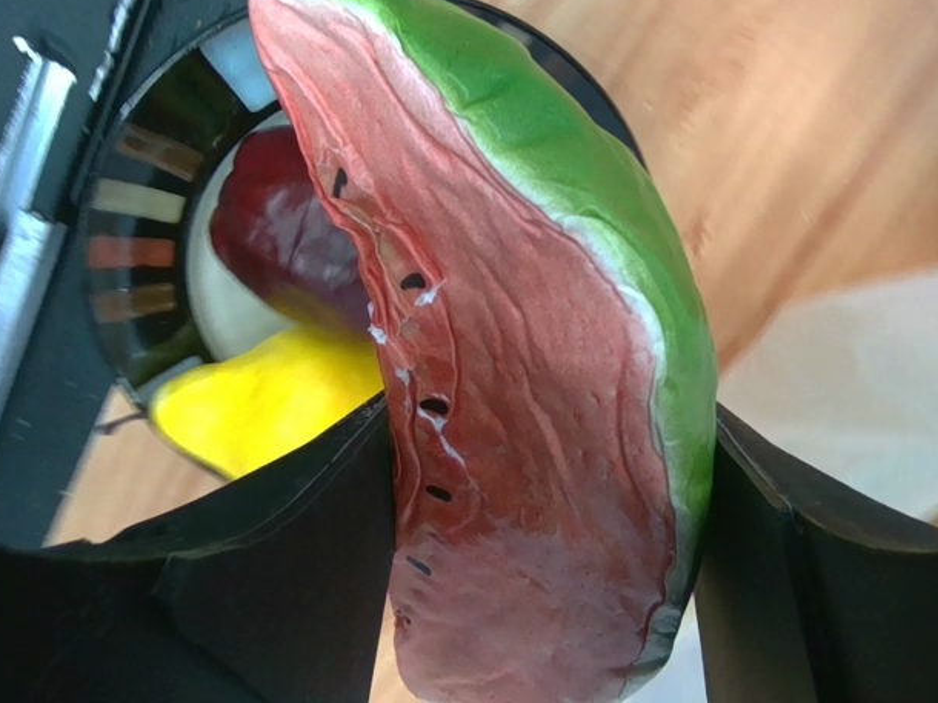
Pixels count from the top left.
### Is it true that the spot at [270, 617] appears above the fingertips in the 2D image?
No.

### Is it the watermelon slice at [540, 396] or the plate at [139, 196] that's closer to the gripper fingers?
The watermelon slice is closer.

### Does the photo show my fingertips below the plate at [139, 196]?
Yes.

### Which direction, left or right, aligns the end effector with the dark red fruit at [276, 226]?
For the dark red fruit at [276, 226], it's left.

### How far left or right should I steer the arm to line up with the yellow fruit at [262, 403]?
That's 96 mm left.

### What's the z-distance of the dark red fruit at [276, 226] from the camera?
Looks like 196 mm.

